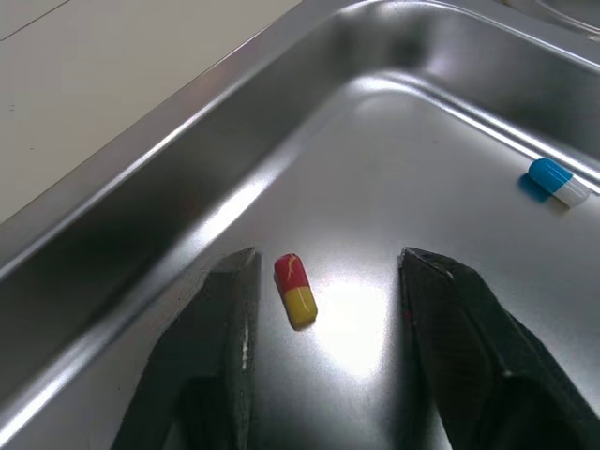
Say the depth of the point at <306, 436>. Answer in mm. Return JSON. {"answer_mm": 84}
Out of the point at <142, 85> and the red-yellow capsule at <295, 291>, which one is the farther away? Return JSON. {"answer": "point at <142, 85>"}
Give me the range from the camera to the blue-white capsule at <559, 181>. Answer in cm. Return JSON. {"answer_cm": 10.7}
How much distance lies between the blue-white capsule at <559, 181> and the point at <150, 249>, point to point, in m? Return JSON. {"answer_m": 0.120}
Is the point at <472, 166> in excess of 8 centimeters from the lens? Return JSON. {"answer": true}
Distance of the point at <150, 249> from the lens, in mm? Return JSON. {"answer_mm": 102}
